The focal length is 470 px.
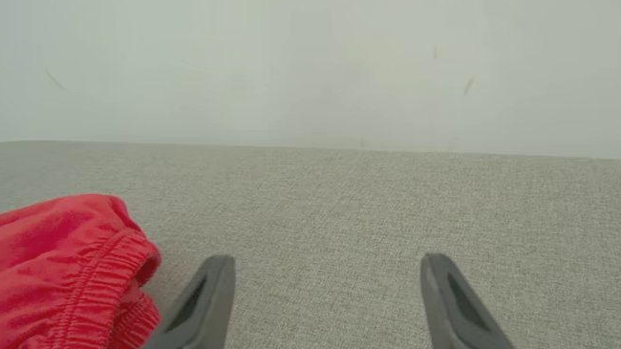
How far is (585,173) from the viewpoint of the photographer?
0.30m

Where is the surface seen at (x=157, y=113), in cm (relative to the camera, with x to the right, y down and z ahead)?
(-20.2, -7.9, 64.1)

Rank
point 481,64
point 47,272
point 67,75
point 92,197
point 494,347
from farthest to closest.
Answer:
1. point 67,75
2. point 481,64
3. point 92,197
4. point 47,272
5. point 494,347

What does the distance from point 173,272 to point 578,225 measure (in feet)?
0.74

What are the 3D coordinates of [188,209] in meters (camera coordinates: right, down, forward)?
(-0.082, 0.025, 0.320)

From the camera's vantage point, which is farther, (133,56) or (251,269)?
(133,56)

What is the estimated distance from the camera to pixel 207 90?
1.931 feet

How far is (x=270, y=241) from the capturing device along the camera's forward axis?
0.893 feet

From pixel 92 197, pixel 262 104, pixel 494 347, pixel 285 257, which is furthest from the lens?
pixel 262 104

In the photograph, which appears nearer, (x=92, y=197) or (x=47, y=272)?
(x=47, y=272)

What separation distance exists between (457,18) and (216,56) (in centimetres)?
27.3

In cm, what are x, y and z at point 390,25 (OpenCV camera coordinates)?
(7.8, -14.5, 46.6)

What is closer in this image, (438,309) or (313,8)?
(438,309)

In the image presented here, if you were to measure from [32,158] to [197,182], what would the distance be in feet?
0.71

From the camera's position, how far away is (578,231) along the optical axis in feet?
0.79

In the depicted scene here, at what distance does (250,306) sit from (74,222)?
88mm

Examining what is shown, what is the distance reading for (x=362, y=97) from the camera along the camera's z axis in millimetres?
516

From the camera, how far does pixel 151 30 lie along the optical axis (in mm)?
575

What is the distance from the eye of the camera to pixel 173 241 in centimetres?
28.8

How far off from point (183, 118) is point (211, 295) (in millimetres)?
562

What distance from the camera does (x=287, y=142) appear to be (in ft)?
1.92

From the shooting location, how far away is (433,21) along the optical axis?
0.45 meters

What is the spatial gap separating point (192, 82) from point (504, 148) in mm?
374
